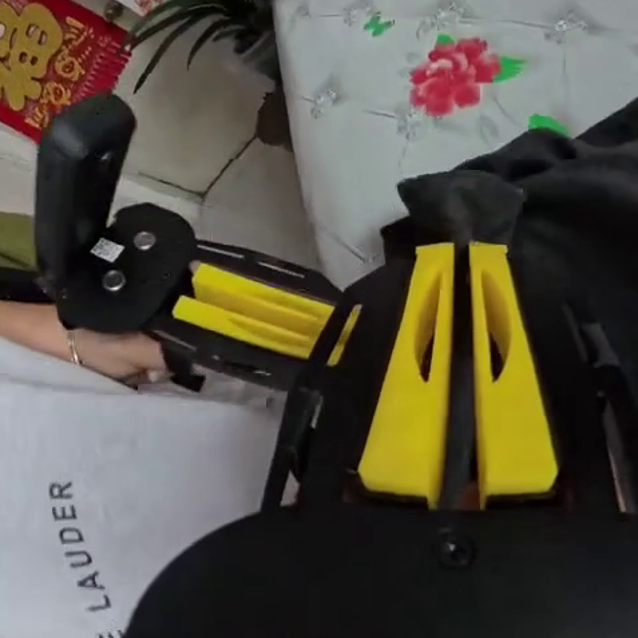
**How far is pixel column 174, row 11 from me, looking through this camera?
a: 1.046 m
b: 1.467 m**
a

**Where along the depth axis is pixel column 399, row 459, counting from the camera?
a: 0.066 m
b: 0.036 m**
a

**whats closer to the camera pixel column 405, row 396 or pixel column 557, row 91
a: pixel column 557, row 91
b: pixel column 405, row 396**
b

